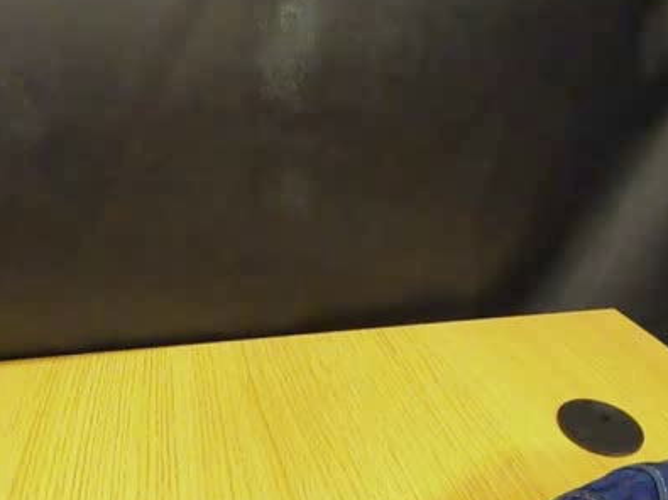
Q: Looking at this photo, what's the depth of the spot at <352, 304>? Tell me briefly.
A: Roughly 0.375m.
Q: What is the depth value of the spot at <465, 487>? Tell me briefly.
A: Looks like 0.226m.
Q: Who's farther from the camera here, the spot at <224, 424> or the spot at <335, 279>? Tell me briefly.
A: The spot at <335, 279> is more distant.
Q: Depth reading at the spot at <36, 338>? Tell me briefly.
A: About 0.303m from the camera.
Q: Find the distance between the spot at <178, 335> and the camera. Tell me briefly.
A: Close to 0.338m.
Q: What is the depth value of the spot at <342, 267>? Tell me briefly.
A: 0.359m, roughly.
Q: For the log: distance between the spot at <335, 279> and the spot at <352, 304>? Tell me briefly.
A: Just about 0.028m.
